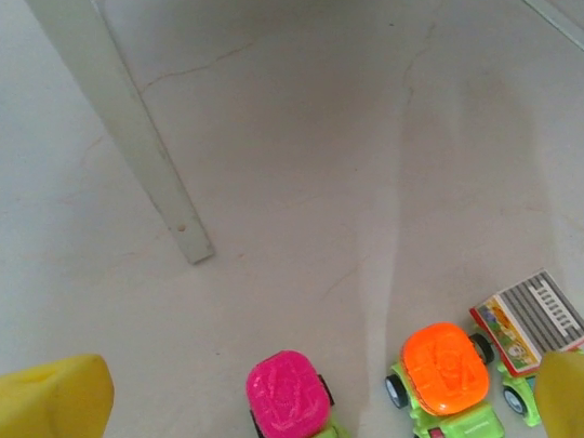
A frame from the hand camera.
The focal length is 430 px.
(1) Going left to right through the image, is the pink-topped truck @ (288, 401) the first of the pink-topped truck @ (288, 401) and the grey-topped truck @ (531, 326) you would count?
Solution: yes
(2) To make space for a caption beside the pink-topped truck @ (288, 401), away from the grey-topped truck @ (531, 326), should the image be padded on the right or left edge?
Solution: left
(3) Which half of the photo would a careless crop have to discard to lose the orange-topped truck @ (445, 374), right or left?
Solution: right
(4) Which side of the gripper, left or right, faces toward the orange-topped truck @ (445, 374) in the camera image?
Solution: right
